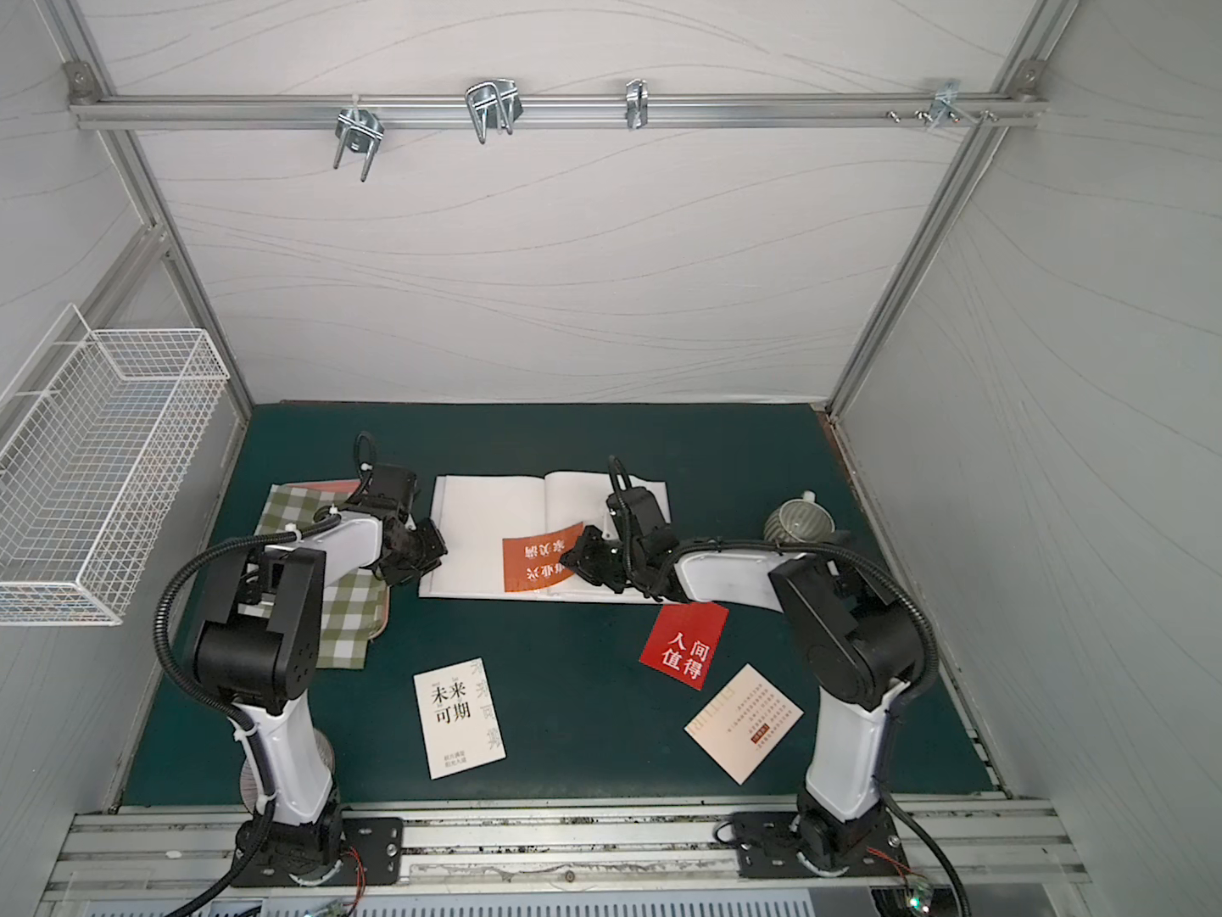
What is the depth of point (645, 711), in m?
0.859
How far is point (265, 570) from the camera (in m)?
0.562
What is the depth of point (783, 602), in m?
0.558
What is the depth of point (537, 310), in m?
1.103
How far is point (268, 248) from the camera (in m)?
0.999
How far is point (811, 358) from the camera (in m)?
1.179
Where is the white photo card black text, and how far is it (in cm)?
(461, 732), 84.4 cm
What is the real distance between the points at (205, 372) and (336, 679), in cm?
46.2
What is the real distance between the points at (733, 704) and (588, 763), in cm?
22.5
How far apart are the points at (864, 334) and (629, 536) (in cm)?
66.9
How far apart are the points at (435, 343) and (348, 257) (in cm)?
22.1
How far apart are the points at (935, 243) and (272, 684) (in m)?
1.099
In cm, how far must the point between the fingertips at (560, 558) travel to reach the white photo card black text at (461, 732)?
29.5
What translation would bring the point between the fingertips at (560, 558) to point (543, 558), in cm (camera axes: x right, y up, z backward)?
-2.7, -0.3, -2.2
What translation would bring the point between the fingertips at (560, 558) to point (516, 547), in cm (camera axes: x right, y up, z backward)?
-7.0, 1.3, -3.3
